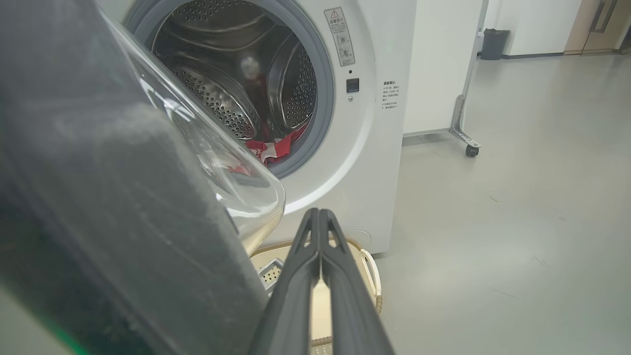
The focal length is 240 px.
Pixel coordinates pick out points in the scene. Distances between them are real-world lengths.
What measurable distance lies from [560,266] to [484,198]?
0.293 m

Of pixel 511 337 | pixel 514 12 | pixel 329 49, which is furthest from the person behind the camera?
pixel 514 12

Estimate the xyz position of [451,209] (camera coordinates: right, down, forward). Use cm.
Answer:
(45.6, 6.8, 80.3)

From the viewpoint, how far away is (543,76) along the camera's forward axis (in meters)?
2.086

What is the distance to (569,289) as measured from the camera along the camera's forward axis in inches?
21.35

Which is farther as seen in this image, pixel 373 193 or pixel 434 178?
pixel 434 178

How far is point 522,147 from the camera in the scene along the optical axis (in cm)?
109.8

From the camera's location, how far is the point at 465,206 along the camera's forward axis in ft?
2.658

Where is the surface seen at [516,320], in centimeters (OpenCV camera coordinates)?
(43.3, 28.4, 50.0)

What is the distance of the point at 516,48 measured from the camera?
246.1cm

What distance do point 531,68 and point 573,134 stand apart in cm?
178.9

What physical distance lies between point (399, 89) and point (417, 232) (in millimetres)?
483

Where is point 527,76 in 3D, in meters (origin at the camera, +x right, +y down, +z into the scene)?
(1.928, -1.026, 2.109)

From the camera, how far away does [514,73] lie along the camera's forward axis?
7.339ft

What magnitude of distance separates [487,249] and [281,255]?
564 mm

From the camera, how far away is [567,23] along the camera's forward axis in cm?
236.3

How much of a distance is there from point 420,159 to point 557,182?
503mm

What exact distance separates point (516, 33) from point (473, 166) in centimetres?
248.0

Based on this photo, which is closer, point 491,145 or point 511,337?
point 511,337

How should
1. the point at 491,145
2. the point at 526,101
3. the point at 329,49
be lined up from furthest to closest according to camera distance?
the point at 526,101 > the point at 491,145 > the point at 329,49

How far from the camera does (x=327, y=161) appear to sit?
1.502ft

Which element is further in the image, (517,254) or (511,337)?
(517,254)

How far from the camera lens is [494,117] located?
1.400 m
